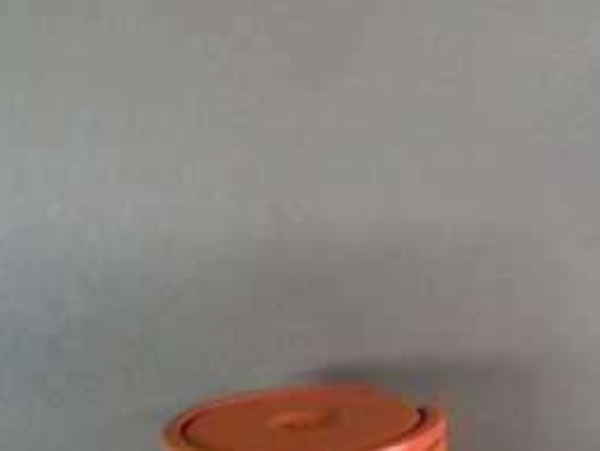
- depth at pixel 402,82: 0.172 metres
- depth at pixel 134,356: 0.184 metres
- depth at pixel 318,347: 0.178 metres
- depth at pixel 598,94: 0.166 metres
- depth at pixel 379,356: 0.176 metres
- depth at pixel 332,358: 0.177 metres
